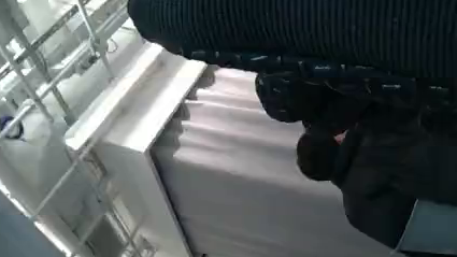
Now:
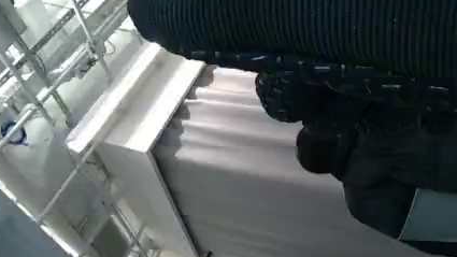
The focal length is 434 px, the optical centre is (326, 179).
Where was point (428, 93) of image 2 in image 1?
on the gripper
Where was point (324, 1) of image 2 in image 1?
moved
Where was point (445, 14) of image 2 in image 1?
on the gripper
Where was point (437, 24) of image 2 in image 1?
on the gripper
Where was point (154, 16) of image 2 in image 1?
on the gripper
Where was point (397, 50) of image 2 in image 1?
on the gripper
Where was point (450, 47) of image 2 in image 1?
on the gripper
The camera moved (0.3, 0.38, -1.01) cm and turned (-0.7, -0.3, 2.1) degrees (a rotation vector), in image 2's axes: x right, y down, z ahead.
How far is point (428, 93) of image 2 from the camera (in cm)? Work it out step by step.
Match in image 1: it moves with the camera, so can't triangulate
Estimated depth: about 6.8 cm
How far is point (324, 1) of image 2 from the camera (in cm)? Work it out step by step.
Match in image 1: it moved, so can't triangulate
Estimated depth: about 6.6 cm
